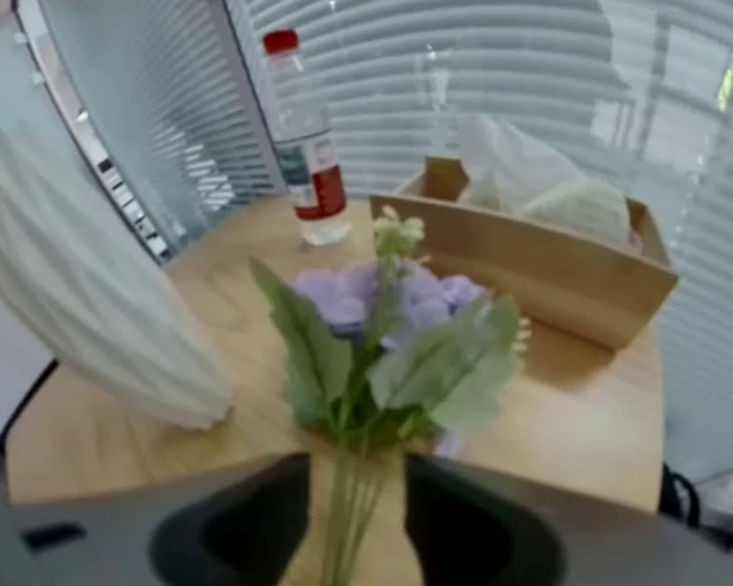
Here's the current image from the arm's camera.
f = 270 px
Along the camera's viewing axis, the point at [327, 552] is 10.6cm out.
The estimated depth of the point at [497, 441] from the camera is 14.2cm.
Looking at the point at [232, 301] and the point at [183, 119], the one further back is the point at [183, 119].
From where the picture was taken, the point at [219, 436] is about 16.4cm away.
